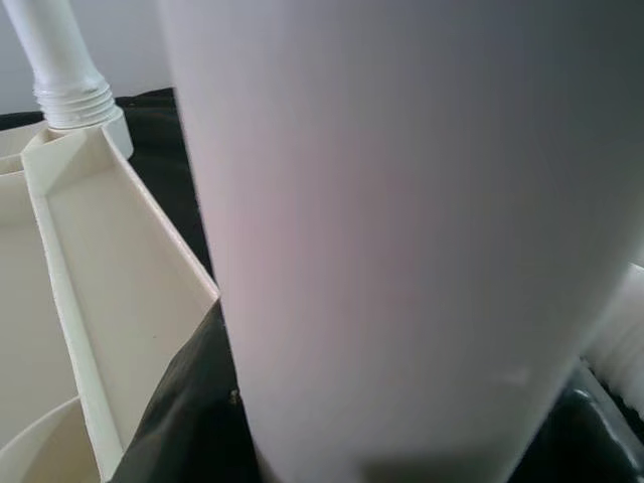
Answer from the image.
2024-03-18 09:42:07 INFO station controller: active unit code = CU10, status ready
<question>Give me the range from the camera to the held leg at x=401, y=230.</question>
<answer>About 2 inches.</answer>
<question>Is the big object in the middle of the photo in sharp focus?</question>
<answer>No, it looks soft and blurry.</answer>
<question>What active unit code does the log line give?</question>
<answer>The active unit code is CU10.</answer>
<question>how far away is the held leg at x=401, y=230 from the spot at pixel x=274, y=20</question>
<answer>About 1 inch.</answer>
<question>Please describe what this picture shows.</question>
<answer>A large, tapered white object fills the middle of the view, with off-white plastic parts and a threaded white piece on the left, another ridged white piece at the right edge, and black sheet-like material behind.</answer>
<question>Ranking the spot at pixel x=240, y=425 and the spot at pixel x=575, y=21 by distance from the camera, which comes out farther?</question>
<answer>The spot at pixel x=240, y=425.</answer>
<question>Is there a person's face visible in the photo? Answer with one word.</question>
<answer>No</answer>
